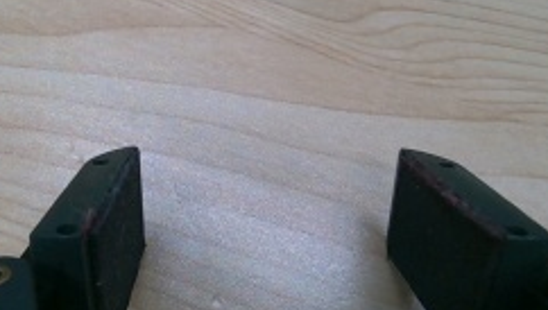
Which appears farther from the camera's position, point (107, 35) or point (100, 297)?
point (107, 35)

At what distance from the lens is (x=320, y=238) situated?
0.358 ft

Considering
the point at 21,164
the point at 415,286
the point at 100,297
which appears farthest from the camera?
the point at 21,164

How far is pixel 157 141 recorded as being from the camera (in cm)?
11.8

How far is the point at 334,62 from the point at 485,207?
0.236 ft

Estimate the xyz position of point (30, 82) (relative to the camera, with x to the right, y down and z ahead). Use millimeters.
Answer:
(-64, -19, 123)

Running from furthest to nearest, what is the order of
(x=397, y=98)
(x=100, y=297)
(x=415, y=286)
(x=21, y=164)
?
(x=397, y=98) → (x=21, y=164) → (x=415, y=286) → (x=100, y=297)

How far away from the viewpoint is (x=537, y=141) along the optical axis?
5.05 inches

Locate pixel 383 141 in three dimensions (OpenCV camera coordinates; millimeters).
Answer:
(27, -3, 124)

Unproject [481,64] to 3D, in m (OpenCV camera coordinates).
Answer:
(0.056, -0.025, 0.140)

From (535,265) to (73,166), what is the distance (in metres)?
0.094

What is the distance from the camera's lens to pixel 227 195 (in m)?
0.112

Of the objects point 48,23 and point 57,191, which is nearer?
point 57,191

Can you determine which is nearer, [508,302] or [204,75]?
[508,302]

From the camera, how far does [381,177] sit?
11.9 cm

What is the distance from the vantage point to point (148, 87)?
0.126m

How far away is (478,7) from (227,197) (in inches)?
3.82

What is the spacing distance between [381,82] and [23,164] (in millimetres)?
93

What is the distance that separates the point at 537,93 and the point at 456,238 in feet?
0.262

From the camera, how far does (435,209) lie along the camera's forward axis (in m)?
0.080

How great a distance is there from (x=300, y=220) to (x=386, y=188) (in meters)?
0.022

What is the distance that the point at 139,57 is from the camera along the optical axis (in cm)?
13.0

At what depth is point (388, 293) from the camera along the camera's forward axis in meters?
0.105
